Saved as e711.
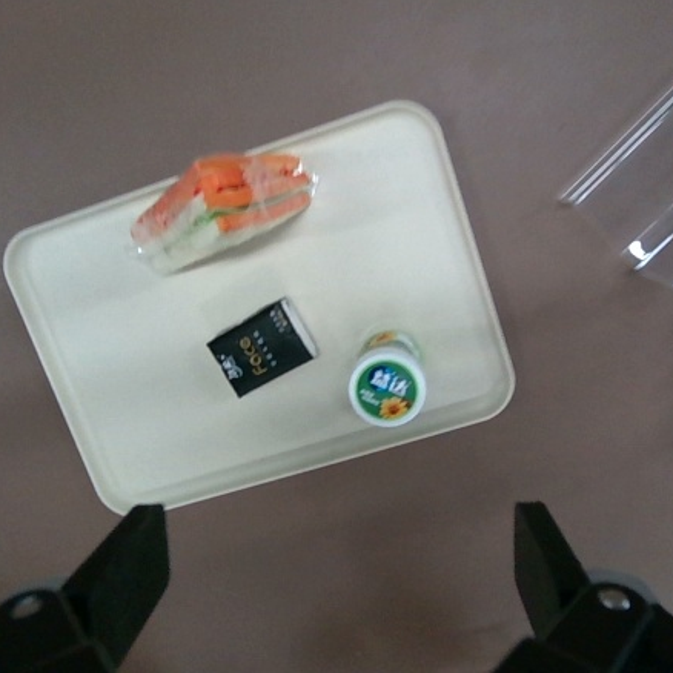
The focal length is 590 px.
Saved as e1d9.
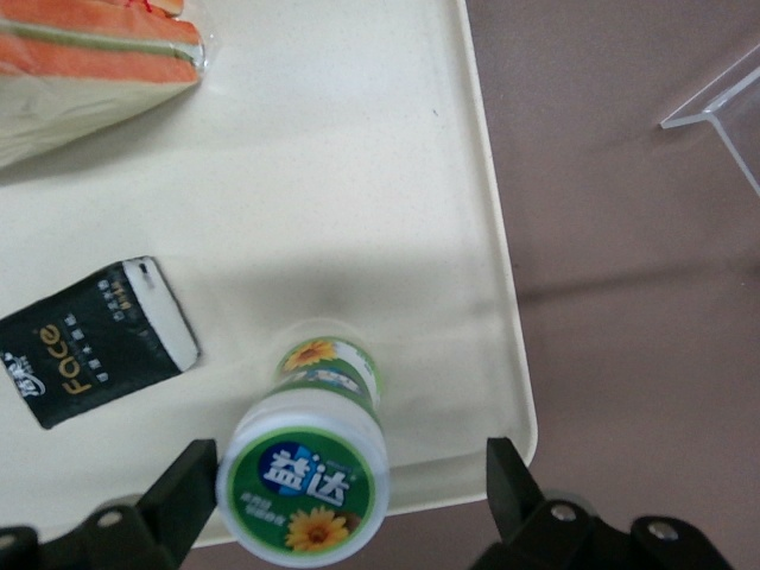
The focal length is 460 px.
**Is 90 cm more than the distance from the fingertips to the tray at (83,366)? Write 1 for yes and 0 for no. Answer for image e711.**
1

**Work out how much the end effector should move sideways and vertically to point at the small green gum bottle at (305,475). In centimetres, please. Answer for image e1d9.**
1.4 cm left, 0.1 cm down

